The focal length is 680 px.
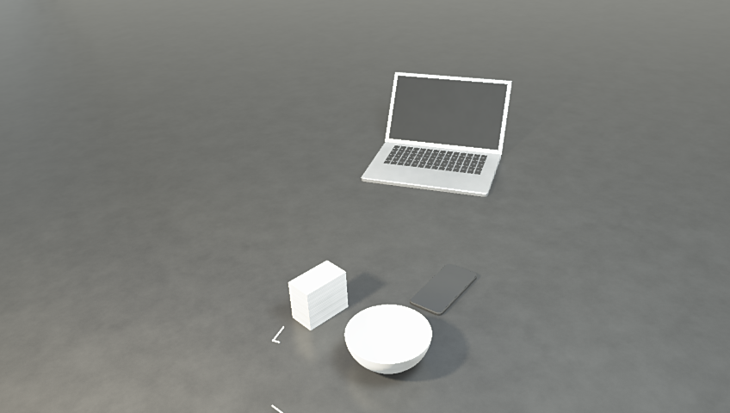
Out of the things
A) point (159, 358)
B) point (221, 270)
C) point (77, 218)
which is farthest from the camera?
point (77, 218)

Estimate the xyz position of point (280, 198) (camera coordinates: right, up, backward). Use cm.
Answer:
(-21.6, 2.1, -173.4)

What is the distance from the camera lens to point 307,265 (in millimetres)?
1482

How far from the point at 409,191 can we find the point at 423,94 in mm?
350

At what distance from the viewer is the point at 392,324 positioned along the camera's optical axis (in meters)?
1.27

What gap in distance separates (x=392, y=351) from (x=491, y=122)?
0.86m

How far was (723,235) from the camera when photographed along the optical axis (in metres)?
1.51

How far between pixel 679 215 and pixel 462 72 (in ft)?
3.49

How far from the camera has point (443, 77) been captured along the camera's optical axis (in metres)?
1.93

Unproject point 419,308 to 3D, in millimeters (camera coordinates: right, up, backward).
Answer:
(108, -201, -1341)

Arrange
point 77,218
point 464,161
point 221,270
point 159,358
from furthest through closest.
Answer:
point 464,161 > point 77,218 > point 221,270 > point 159,358

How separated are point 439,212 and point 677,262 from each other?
0.53 meters

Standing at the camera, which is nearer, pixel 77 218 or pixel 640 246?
pixel 640 246

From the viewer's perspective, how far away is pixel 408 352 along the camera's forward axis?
1232 mm

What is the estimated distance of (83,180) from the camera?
186.1cm

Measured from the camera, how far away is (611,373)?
1175 millimetres

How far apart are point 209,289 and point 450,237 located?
544mm

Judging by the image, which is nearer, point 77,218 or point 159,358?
point 159,358

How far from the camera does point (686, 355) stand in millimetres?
1204

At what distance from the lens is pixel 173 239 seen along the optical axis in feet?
5.22

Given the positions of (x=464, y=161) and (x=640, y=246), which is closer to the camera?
(x=640, y=246)

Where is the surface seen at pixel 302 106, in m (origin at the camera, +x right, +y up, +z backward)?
(-0.205, 0.330, -2.242)

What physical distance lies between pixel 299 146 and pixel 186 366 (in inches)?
35.14
